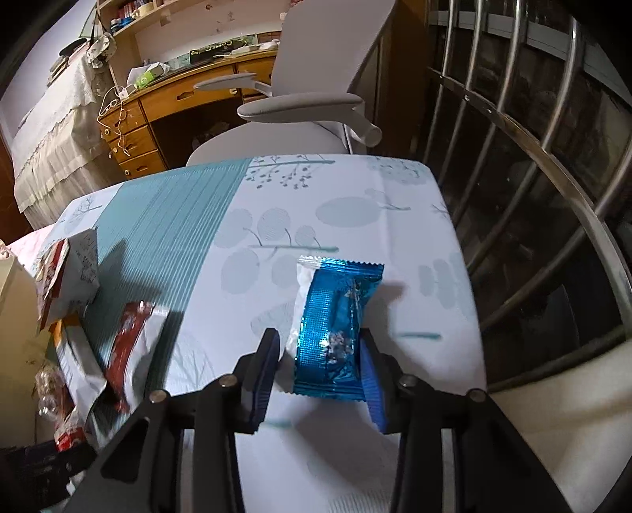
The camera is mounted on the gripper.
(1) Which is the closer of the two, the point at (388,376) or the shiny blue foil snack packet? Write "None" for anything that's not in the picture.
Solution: point at (388,376)
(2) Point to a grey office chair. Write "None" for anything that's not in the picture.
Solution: (312,103)
